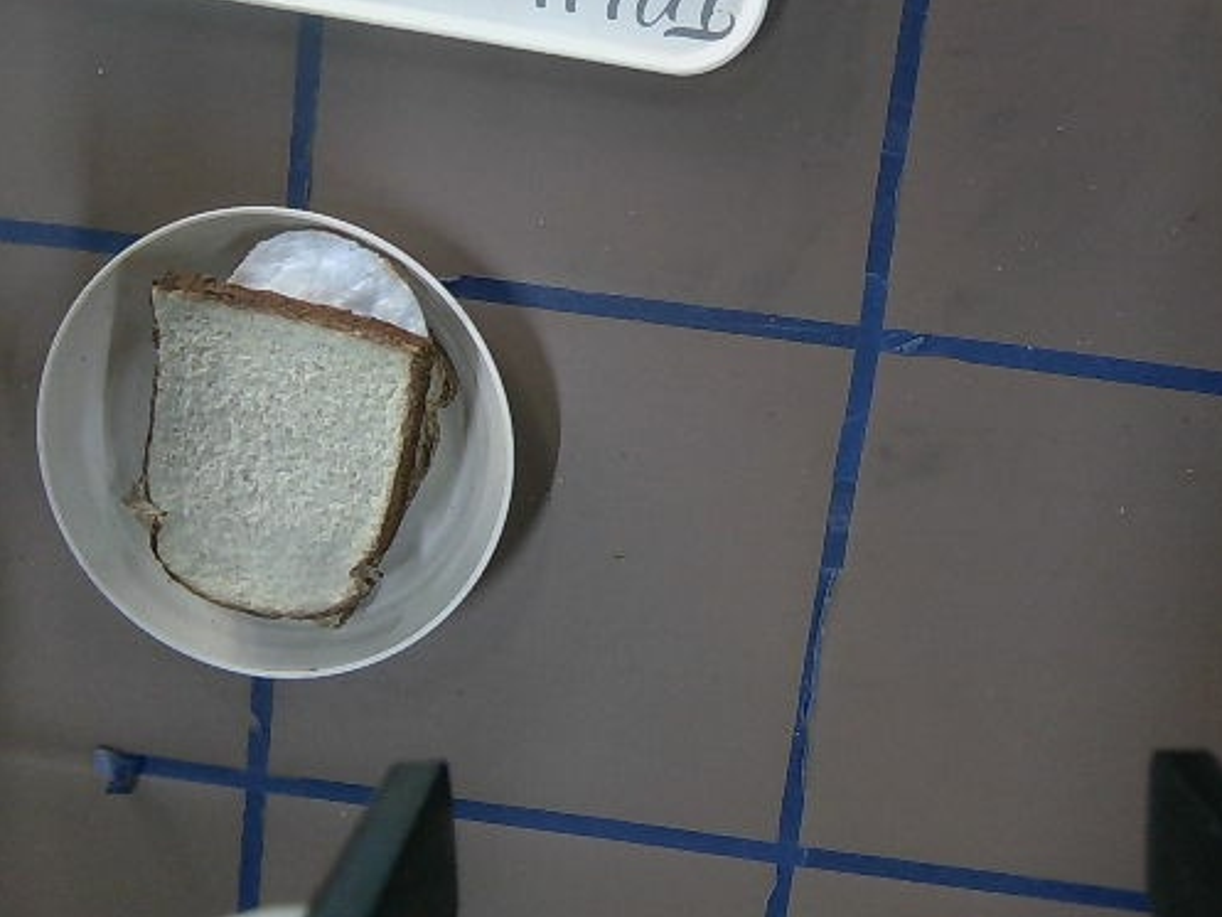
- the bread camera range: 0.47m
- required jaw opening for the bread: 0.11m
